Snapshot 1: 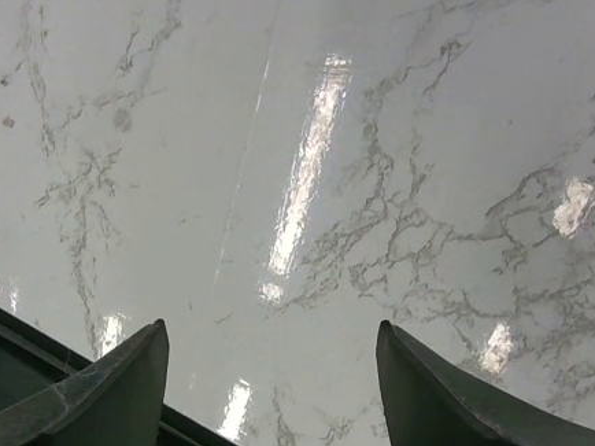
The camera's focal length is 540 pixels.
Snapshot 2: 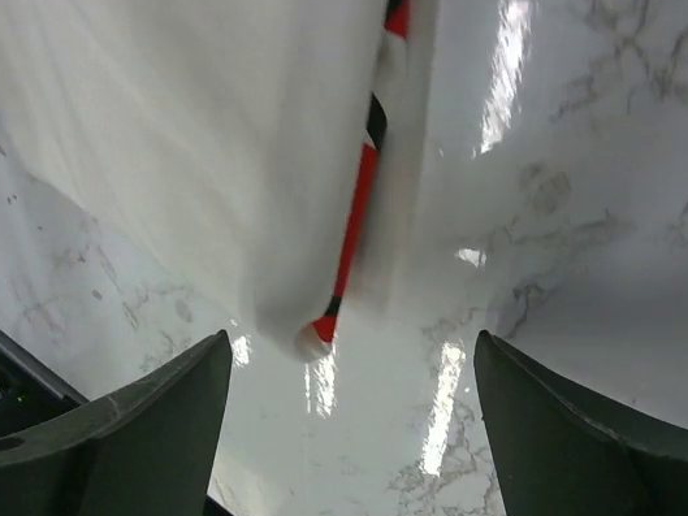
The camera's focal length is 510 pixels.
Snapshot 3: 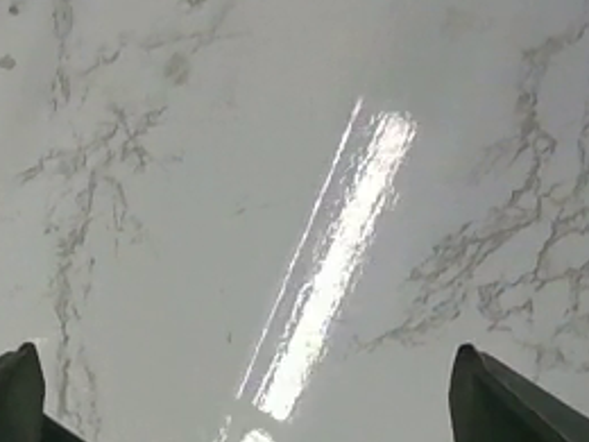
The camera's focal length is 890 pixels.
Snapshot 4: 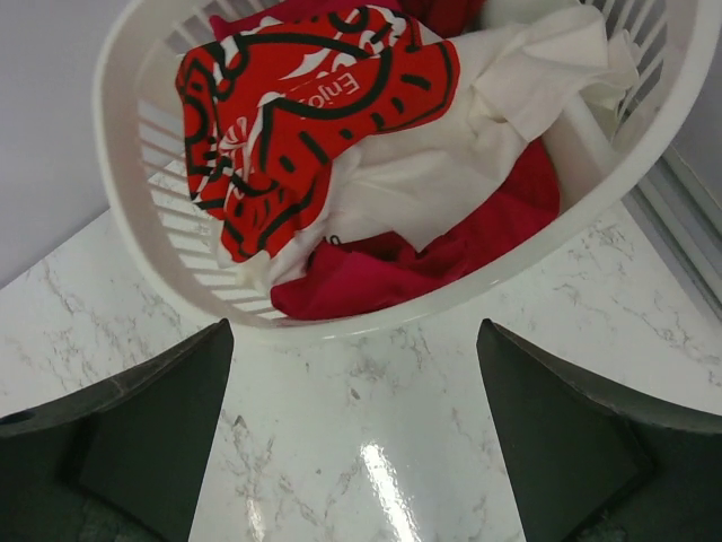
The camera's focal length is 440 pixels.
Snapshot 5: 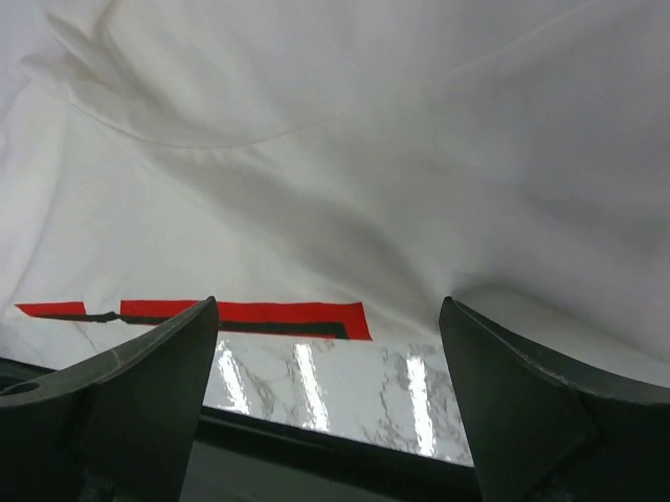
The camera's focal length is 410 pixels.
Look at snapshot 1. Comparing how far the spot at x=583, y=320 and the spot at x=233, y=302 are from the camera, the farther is the spot at x=233, y=302.
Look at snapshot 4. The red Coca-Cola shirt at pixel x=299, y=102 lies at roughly 284 mm from the camera.
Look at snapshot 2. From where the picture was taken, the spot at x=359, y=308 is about 182 mm away.
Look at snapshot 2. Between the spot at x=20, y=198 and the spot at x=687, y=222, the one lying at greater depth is the spot at x=20, y=198.
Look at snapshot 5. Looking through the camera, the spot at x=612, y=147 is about 114 mm away.
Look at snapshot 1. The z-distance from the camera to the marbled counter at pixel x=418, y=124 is 247 mm.
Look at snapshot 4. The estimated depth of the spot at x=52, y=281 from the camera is 580 mm.
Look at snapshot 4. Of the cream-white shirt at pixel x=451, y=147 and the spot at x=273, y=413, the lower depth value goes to the cream-white shirt at pixel x=451, y=147.
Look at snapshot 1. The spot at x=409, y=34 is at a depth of 242 mm.
